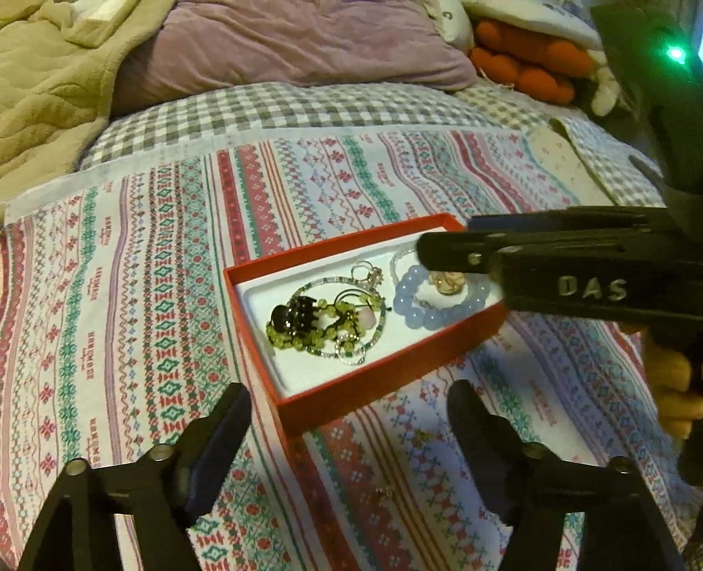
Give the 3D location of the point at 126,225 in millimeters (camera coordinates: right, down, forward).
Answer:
(-262, -79, 290)

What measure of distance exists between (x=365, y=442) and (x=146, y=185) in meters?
0.37

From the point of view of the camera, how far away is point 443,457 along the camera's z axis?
18.1 centimetres

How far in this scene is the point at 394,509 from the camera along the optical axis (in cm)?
16.0

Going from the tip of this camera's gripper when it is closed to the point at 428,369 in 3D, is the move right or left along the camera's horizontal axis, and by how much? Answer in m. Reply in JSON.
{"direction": "right", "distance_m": 0.055}

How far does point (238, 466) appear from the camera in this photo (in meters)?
0.17

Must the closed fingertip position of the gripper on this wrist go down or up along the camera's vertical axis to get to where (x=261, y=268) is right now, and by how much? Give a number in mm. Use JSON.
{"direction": "up", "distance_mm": 51}

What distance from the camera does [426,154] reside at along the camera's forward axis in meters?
0.38

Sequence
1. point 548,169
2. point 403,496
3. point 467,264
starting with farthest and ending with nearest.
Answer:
point 548,169
point 403,496
point 467,264

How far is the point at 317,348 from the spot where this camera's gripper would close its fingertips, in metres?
0.06

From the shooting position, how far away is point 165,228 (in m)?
0.28

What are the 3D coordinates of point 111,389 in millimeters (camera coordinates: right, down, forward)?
(-181, 73, 177)

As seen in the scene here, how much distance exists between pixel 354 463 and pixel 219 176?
32.1 cm

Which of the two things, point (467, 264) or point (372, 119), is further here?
point (372, 119)

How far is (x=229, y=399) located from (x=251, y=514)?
11.4 centimetres

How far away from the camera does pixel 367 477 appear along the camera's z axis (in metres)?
0.17

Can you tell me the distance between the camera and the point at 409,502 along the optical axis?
16.3 cm

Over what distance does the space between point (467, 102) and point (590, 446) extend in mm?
686

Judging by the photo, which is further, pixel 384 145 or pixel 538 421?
pixel 384 145

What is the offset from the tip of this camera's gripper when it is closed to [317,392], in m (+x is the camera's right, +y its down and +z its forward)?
(-0.017, 0.016, 0.024)

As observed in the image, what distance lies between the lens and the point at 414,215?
1.030 ft

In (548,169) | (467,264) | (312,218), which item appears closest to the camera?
(467,264)

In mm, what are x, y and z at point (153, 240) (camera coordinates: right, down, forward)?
(-203, -54, 273)

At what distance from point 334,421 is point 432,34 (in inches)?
32.17

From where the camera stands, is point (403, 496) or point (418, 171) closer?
point (403, 496)

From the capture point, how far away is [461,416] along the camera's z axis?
93mm

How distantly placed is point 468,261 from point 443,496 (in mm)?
151
